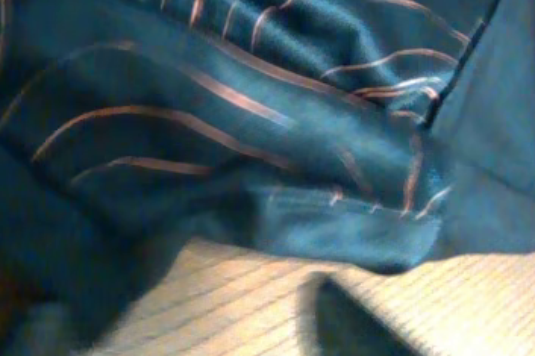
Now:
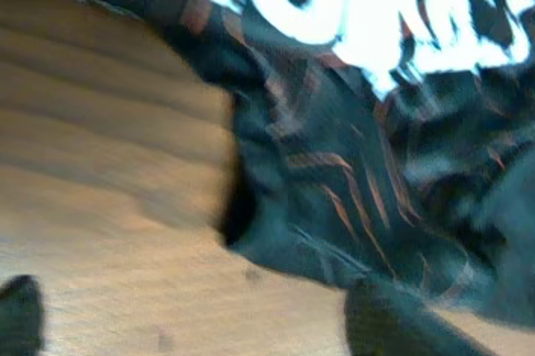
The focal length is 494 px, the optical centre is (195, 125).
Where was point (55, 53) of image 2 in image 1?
out of view
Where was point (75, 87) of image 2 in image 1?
out of view
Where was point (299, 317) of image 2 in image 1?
out of view
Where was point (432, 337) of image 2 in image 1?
on the gripper
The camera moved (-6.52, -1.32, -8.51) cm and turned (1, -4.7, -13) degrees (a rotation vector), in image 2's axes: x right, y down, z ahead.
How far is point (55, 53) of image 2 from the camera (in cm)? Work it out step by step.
Match in image 1: out of view, so can't triangulate
Depth ≈ 13.6 cm
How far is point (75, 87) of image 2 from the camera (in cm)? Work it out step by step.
Match in image 1: out of view, so can't triangulate
Depth ≈ 13.9 cm
